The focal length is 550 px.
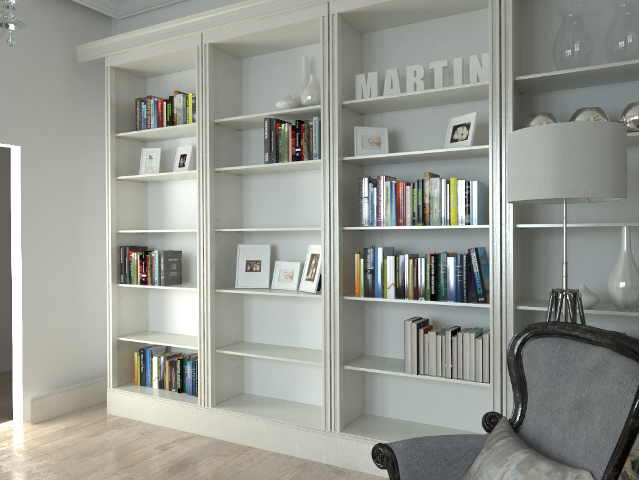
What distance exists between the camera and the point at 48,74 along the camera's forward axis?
4.20 m

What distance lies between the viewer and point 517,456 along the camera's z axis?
68.8 inches

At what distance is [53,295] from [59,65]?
1776 millimetres

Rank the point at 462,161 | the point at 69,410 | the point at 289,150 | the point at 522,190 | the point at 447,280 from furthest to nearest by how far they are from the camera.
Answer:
the point at 69,410 → the point at 289,150 → the point at 462,161 → the point at 447,280 → the point at 522,190

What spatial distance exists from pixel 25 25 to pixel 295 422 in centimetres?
252

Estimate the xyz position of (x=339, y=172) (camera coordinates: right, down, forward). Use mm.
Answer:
(118, -395, 3226)

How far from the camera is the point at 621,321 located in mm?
2830

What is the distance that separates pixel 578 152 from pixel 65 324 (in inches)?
152

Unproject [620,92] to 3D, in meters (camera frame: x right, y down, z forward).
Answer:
(1.54, -0.75, 2.82)

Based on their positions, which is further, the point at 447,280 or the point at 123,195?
the point at 123,195

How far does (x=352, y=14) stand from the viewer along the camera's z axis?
127 inches

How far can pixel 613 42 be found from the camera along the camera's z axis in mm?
2645

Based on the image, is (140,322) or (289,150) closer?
(289,150)

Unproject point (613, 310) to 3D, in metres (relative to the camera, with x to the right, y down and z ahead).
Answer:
(1.37, 0.33, 2.59)

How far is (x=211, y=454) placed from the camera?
342cm

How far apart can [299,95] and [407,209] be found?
1.11 meters

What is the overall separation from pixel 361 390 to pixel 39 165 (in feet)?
9.40

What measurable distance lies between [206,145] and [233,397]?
1.77 meters

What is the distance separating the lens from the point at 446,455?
79.3 inches

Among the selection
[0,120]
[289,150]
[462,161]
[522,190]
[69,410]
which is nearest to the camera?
[522,190]

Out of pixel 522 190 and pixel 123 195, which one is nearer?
pixel 522 190

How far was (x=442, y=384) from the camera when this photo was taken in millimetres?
3301

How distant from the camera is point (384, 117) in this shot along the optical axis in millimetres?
3474
